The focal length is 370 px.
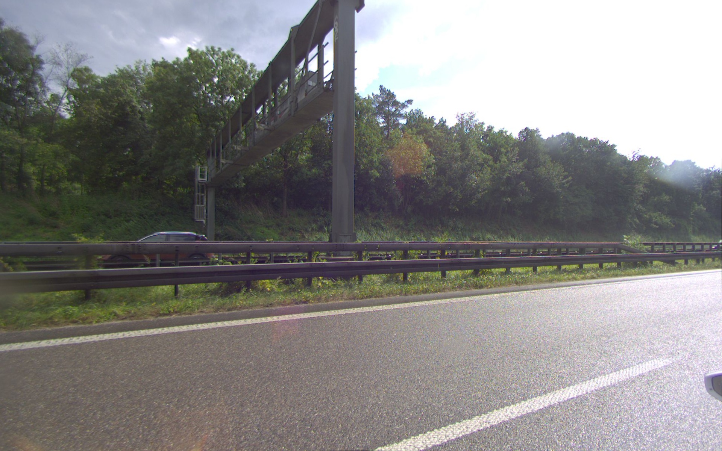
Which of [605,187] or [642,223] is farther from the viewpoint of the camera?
[642,223]

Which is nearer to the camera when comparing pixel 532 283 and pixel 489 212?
pixel 532 283

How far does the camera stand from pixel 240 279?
26.2 ft

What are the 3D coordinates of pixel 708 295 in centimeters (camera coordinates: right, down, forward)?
(804, 151, 864)

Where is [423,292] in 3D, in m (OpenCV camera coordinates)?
(1.40, 1.46, 8.70)

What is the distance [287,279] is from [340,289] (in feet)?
7.02

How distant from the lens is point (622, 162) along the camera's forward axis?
2588 inches

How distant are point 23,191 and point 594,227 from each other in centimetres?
7431

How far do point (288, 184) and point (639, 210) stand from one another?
226 ft

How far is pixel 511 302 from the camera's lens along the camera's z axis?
7.45 metres

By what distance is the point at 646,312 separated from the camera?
22.1 ft

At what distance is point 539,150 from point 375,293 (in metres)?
58.1

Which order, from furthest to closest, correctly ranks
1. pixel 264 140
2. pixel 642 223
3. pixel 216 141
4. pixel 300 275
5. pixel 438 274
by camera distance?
pixel 642 223
pixel 216 141
pixel 264 140
pixel 438 274
pixel 300 275

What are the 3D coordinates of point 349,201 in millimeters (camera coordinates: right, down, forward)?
(-384, -666, 9701)

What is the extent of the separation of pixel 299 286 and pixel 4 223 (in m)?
28.7

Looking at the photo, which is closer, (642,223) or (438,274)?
(438,274)

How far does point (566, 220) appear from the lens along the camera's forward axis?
2361 inches

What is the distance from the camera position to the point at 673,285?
33.4ft

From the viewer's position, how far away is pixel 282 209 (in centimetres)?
3713

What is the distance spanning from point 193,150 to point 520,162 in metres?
48.1

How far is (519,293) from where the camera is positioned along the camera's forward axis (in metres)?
8.41

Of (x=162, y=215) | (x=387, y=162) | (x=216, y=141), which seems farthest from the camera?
(x=387, y=162)

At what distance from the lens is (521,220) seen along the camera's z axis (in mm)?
55906
